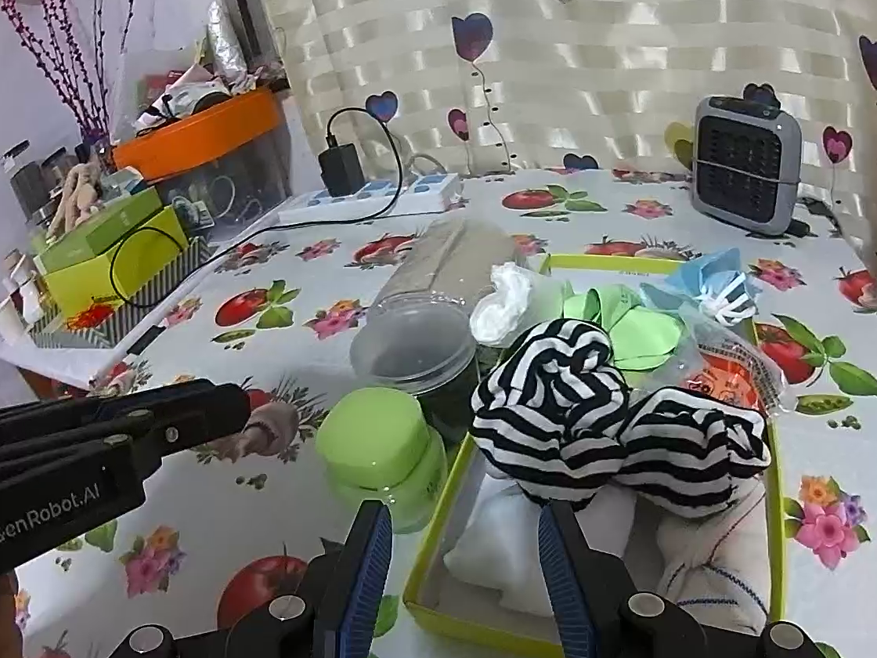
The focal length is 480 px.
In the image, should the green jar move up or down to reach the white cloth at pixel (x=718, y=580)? down
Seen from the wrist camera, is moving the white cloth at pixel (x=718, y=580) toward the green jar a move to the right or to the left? left
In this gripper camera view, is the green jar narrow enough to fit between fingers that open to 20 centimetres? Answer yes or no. yes
